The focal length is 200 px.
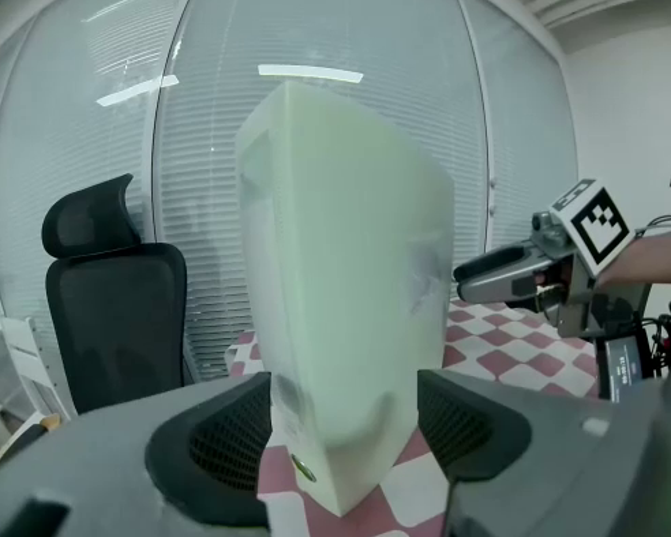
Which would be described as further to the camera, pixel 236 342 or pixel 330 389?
pixel 236 342

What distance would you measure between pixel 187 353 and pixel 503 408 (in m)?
0.752

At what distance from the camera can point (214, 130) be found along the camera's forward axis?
44.8 centimetres

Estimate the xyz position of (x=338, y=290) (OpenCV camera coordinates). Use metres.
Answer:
(0.001, 0.009, 0.080)

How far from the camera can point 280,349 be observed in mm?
84

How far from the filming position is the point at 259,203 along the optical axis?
0.074 meters

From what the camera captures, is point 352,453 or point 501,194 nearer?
point 352,453

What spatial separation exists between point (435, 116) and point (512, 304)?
26.48 inches

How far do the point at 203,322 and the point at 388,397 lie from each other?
2.009 ft

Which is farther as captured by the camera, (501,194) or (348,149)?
(501,194)

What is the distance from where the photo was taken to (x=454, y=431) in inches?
2.02

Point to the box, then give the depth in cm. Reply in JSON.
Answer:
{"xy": [340, 285], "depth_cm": 8.0}

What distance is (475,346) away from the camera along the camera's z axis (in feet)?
1.280

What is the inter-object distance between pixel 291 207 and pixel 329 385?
0.250 ft

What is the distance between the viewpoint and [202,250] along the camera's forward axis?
0.510 meters

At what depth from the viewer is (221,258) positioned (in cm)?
52.6

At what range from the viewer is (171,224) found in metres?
0.474

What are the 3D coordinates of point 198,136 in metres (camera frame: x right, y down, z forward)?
(-0.364, -0.347, 0.441)
